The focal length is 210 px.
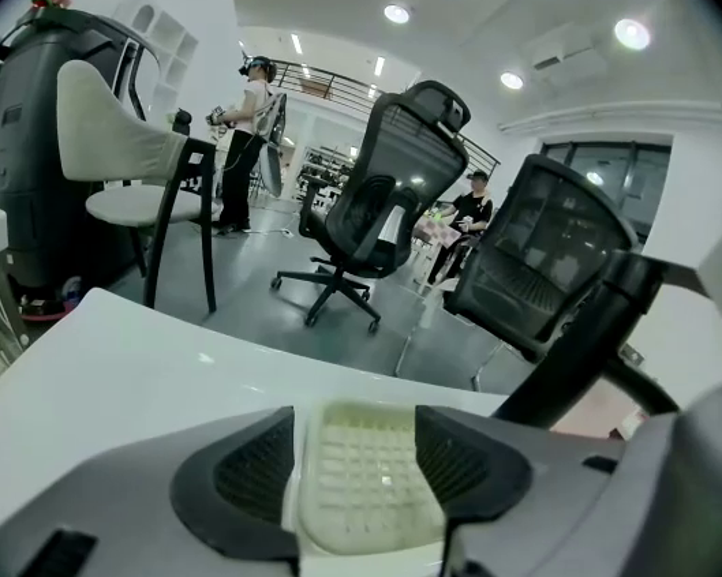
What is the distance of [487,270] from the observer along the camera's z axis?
2.253ft

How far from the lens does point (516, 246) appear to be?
2.011ft

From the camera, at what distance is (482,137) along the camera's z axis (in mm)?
4580

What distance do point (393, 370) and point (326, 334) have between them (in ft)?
1.182

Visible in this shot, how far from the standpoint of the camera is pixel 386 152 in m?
0.710

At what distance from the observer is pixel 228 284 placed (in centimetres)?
100.4

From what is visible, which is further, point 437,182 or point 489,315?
point 437,182

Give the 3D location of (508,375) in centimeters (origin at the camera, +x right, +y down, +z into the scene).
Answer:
(121.0, 69.4, 138.2)

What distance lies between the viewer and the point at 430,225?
6.082 ft

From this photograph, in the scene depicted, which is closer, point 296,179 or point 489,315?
point 489,315

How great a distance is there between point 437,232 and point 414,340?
1.145 m

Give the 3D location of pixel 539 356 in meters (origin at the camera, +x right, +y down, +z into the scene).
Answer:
(0.692, 0.250, 0.621)

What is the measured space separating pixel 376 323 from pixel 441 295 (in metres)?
0.454

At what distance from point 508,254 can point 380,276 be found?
0.568m

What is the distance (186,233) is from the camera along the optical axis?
1.314 meters

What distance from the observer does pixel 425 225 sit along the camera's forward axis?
1.856m

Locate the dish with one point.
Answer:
(362, 487)

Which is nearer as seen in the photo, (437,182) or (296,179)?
(437,182)
